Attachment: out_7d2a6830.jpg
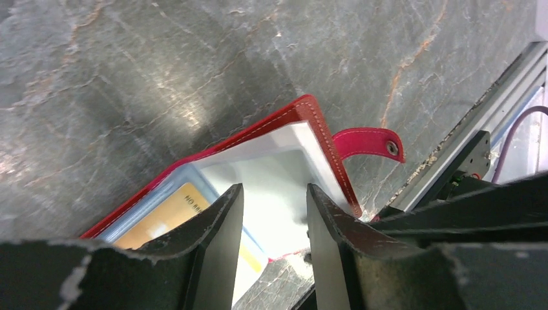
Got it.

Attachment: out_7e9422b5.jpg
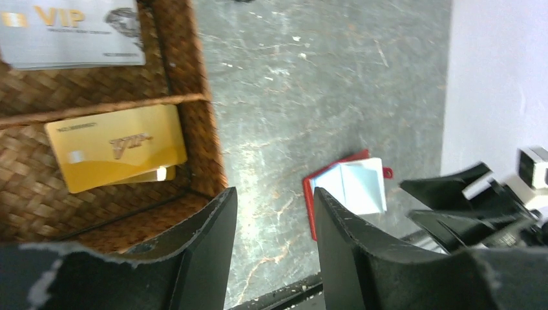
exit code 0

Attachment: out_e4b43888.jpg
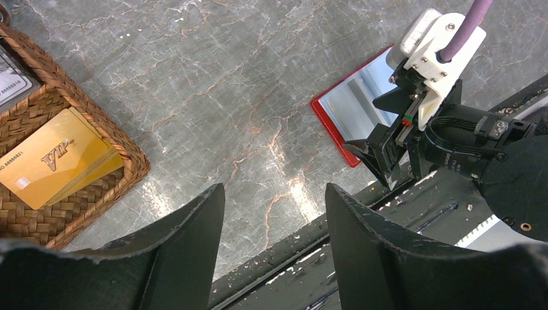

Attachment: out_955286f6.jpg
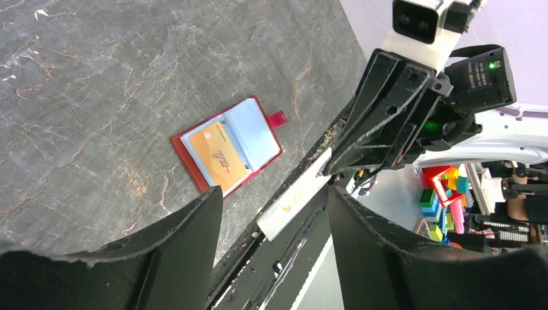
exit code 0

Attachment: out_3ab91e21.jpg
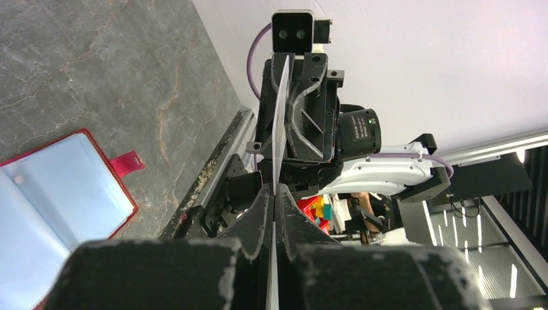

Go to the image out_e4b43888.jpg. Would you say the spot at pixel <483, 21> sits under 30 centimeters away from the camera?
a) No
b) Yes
a

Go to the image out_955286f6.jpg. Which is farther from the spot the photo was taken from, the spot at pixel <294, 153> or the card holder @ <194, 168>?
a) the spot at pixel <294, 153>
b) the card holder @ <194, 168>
a

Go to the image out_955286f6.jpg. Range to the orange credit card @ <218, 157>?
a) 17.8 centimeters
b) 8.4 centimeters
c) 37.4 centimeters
c

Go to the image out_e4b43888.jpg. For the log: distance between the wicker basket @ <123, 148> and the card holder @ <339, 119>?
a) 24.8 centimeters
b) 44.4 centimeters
a

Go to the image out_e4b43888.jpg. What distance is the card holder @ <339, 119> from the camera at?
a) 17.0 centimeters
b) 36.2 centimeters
b

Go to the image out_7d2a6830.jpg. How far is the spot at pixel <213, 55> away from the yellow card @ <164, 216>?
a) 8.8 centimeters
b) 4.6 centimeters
a

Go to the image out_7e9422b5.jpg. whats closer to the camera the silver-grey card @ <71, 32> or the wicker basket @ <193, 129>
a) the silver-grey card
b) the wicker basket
a

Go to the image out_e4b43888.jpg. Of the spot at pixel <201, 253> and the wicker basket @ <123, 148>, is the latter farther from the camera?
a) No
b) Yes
b

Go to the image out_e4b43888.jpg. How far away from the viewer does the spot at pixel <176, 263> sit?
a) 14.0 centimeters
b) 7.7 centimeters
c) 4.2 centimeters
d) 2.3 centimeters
b

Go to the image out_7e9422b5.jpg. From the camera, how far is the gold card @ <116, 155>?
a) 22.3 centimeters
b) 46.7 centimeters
a

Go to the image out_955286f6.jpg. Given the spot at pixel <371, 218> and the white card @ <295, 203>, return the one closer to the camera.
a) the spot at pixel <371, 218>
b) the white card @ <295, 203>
a

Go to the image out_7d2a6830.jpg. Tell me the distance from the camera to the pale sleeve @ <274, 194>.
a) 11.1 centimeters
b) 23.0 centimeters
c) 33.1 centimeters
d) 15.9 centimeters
d

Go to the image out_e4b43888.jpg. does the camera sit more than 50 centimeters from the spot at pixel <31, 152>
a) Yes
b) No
b

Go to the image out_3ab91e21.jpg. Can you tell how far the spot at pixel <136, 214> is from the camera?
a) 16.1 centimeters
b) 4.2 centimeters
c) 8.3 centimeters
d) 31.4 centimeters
d

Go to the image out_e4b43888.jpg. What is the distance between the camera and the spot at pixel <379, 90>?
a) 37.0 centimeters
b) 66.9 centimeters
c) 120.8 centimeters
a

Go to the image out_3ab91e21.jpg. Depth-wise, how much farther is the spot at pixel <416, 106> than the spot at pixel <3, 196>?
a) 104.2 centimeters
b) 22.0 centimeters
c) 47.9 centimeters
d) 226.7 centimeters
c

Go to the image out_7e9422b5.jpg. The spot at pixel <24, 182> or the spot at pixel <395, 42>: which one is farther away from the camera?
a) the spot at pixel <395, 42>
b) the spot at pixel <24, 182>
a

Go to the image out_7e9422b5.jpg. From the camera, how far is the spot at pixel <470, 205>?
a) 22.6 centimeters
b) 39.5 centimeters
b

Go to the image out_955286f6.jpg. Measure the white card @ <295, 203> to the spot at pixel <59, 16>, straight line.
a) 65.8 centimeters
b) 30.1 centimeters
b

